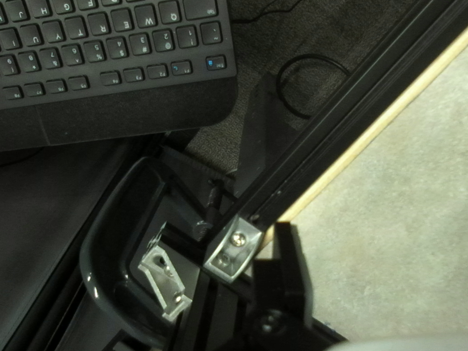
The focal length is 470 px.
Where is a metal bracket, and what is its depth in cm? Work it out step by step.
Position in the image: (235, 244)
Edges: (214, 275), (251, 224)
Apparent size = √((251 - 214)² + (275 - 224)²) = 63 px
True size ≈ 3.5 cm
Distance = focal length × true size / apparent size = 470 × 3.5 / 63 = 26.1 cm
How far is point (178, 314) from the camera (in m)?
0.238
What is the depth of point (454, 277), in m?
0.269
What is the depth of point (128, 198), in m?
0.334
